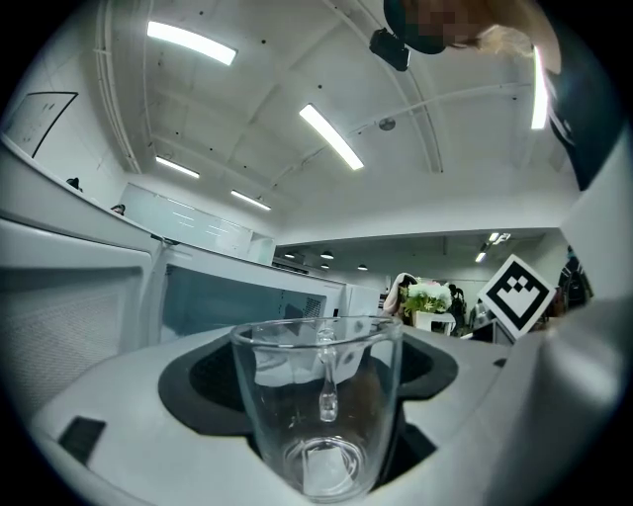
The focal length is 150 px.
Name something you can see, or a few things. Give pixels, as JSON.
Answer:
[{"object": "cup", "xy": [318, 403]}]

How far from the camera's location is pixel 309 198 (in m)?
5.147

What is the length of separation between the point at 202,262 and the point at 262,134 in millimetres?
3843

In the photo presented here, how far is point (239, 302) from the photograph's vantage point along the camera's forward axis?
0.427 meters

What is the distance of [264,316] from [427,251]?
610.0cm

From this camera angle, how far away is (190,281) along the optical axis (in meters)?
0.346

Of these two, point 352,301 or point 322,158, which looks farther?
point 322,158

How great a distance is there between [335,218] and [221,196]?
3.919 metres

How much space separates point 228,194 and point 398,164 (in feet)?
16.893

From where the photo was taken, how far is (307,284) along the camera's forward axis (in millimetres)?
276

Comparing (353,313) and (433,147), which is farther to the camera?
(433,147)

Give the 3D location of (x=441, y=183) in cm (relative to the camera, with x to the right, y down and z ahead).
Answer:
(243.6, -134.4, 220.4)

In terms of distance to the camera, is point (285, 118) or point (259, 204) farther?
point (259, 204)

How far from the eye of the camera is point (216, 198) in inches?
170.00

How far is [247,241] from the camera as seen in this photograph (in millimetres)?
5147

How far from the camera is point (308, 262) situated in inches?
261.45

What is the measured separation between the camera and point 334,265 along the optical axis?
662.1 centimetres

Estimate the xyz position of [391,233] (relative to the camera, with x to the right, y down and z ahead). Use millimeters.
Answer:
(1552, -394, 2829)
